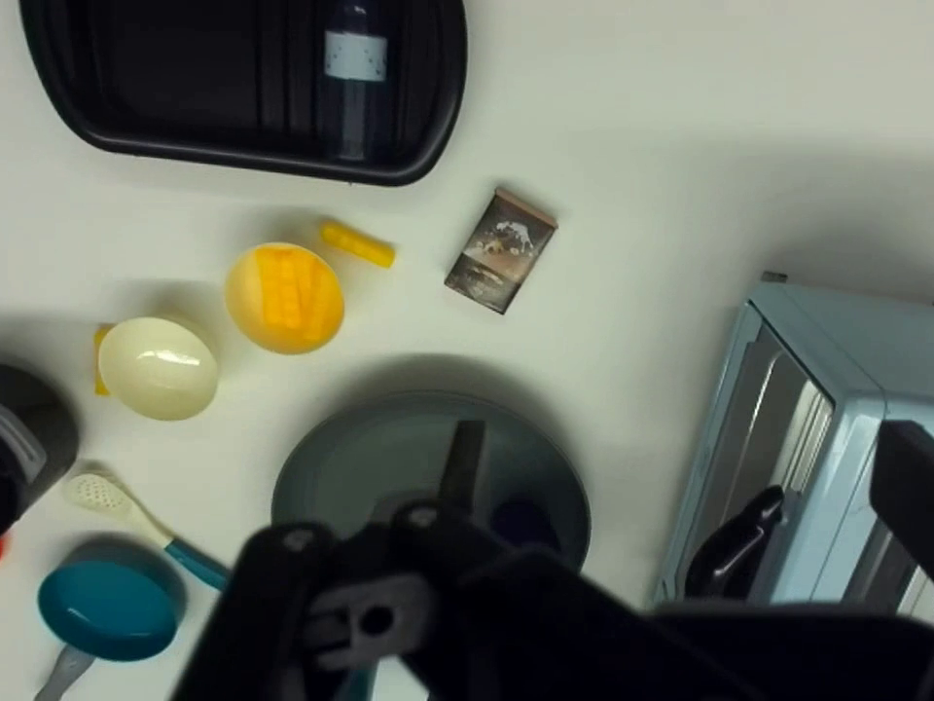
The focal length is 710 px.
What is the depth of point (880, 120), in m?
0.475
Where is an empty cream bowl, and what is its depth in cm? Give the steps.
Position in the image: (157, 369)
Endpoints: (94, 368), (219, 368)
Apparent size = 219 - 94 = 125 px
Real size ≈ 8.4 cm
Distance from the camera = focal length * real size / apparent size = 710 * 8.4 / 125 = 47.7 cm
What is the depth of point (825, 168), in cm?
48.8
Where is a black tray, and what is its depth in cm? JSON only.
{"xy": [254, 159], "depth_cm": 45.1}
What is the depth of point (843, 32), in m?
0.452
